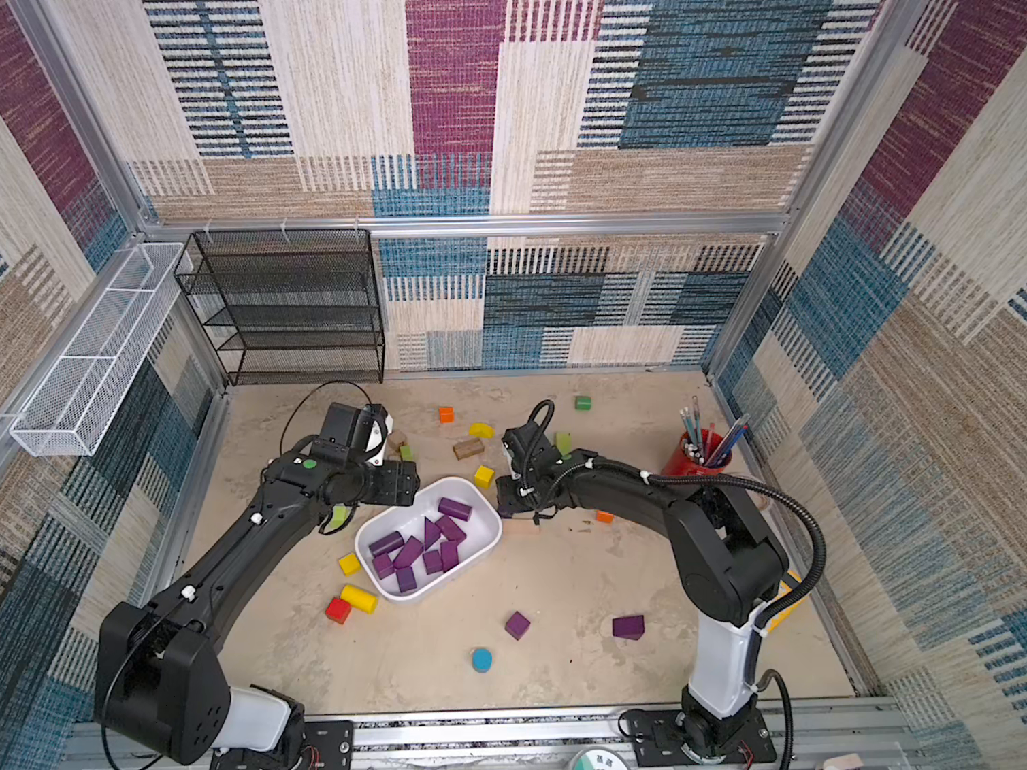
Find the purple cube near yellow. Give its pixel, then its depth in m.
(432, 560), 0.917 m
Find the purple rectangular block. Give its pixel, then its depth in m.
(412, 549), 0.935 m
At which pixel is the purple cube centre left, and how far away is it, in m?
(383, 566), 0.905 m
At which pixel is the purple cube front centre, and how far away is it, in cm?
(517, 624), 84.6 cm
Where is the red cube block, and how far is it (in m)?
(337, 609), 0.869 m
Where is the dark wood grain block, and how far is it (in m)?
(473, 446), 1.089 m
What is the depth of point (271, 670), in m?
0.83
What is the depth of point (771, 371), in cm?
106.1
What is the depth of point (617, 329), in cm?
118.9
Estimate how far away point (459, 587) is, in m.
0.91
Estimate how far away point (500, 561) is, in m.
0.94
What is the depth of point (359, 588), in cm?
88.6
